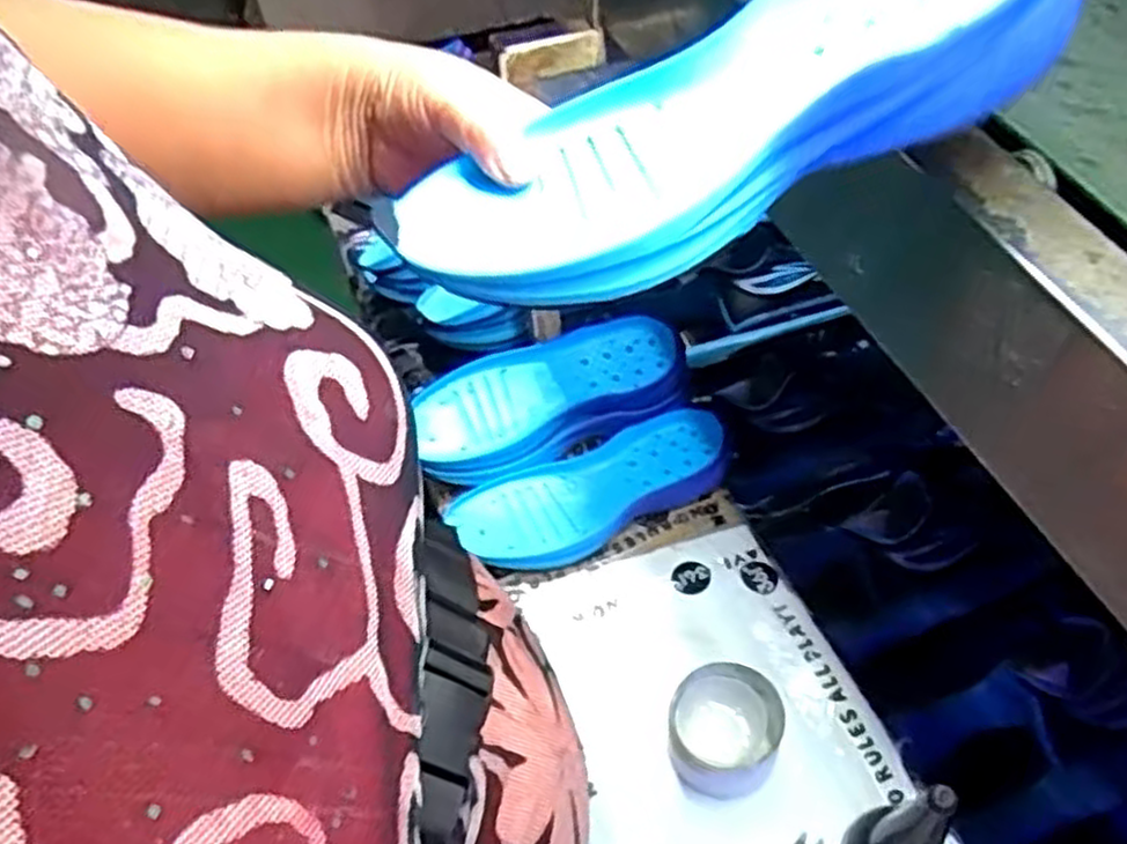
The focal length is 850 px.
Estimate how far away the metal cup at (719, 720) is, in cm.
62.6
